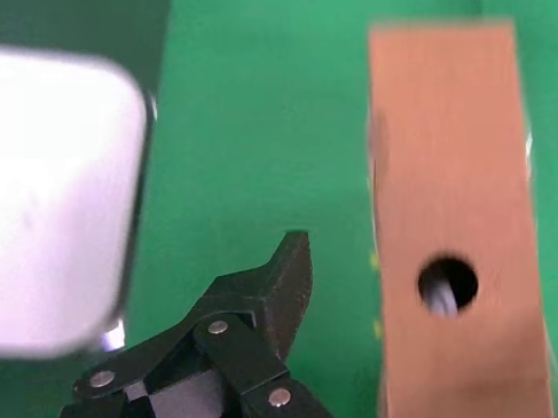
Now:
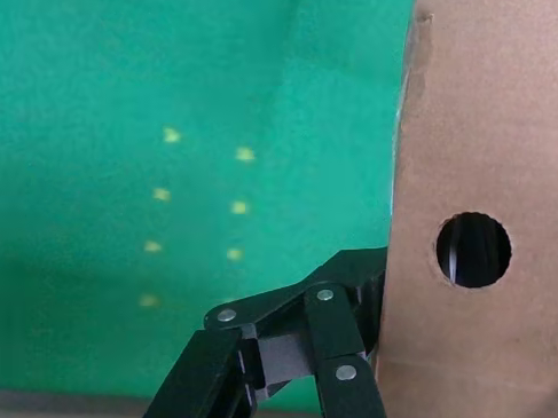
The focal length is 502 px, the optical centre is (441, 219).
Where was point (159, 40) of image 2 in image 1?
[324, 64]
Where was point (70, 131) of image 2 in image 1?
[250, 193]
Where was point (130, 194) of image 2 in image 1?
[325, 255]
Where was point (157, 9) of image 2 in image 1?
[315, 29]
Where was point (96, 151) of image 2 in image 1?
[281, 211]
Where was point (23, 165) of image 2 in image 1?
[211, 243]
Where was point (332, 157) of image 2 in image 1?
[554, 158]
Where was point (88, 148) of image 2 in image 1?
[272, 209]
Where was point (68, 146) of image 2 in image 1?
[251, 211]
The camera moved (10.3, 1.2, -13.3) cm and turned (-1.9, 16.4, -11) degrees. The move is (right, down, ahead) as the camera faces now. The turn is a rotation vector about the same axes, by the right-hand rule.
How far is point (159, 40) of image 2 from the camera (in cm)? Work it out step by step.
In image 1: (324, 64)
Lens distortion: small
With the camera's turn undone = (324, 64) rotated by (1.9, -16.4, 11) degrees = (195, -9)
Parallax in y = -9 - 40 = -49 px
Pixels from centre = -9 - 219 = -228 px
Depth = (focal length · move down - pixels from centre · move ahead) / parallax = (502 · 1.2 - (-228) · (-13.3)) / (-49) = (602.4 - 3032.4) / (-49) = -2430 / (-49) = 49.6 cm
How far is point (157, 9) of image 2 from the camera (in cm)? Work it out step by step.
In image 1: (315, 29)
Lens distortion: small
With the camera's turn undone = (315, 29) rotated by (1.9, -16.4, 11) degrees = (191, -51)
Parallax in y = -51 - 9 = -60 px
Pixels from centre = -51 - 219 = -270 px
Depth = (focal length · move down - pixels from centre · move ahead) / parallax = (502 · 1.2 - (-270) · (-13.3)) / (-60) = (602.4 - 3591) / (-60) = -2988.6 / (-60) = 49.8 cm
